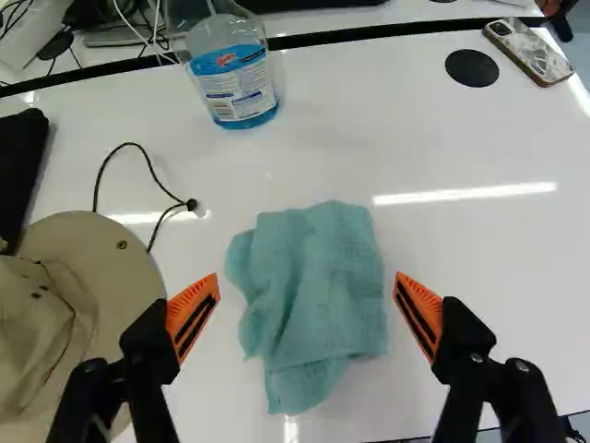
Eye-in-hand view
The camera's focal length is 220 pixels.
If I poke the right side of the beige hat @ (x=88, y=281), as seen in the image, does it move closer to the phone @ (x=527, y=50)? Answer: no
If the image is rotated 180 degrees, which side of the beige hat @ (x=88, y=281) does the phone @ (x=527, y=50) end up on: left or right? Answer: left
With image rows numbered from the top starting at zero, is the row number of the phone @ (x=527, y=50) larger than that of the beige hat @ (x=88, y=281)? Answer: no
